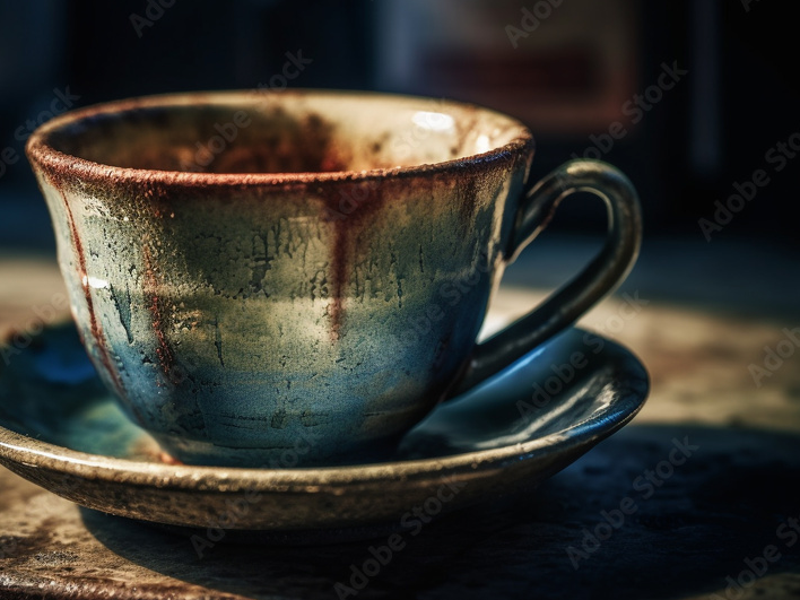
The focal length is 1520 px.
nearer to lens (the surface at column 189, row 512 / the cup handle at column 577, row 286): the surface at column 189, row 512
the surface at column 457, row 231 to the cup handle at column 577, row 286 dist: 0.05 metres
depth at the saucer rim at column 249, row 478: 0.27 metres
